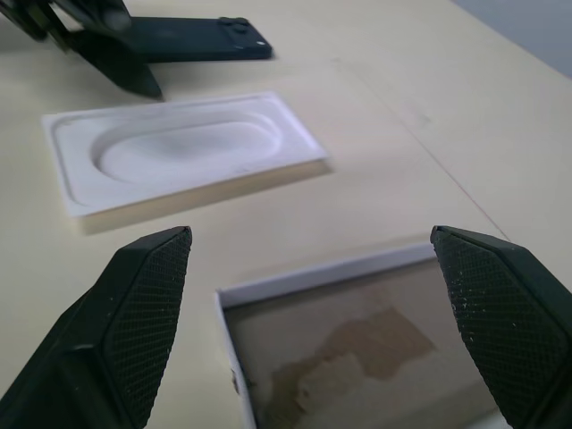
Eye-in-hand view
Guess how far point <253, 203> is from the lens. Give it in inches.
Approximately 9.2 inches.
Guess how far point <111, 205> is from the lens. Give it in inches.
Approximately 8.1 inches.
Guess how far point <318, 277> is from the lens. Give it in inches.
Approximately 7.8 inches.
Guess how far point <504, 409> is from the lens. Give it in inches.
Approximately 2.7 inches.
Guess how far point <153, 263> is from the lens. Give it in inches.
Approximately 2.9 inches.
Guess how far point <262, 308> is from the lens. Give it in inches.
Approximately 7.2 inches.
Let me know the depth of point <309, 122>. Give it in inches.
Around 12.2 inches.
